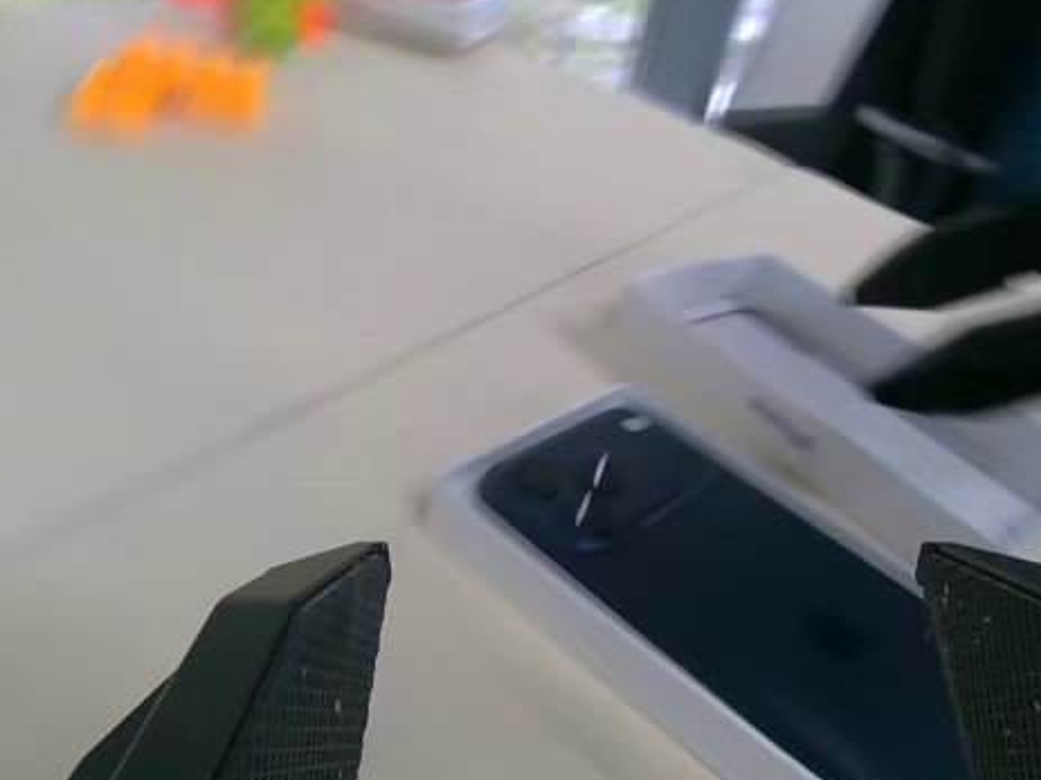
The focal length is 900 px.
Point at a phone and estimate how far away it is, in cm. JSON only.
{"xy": [797, 630], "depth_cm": 24.1}
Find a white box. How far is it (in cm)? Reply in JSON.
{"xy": [763, 342], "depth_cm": 39.2}
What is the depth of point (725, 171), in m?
0.565
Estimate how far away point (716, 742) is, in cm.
21.5
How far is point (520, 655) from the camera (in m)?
0.230
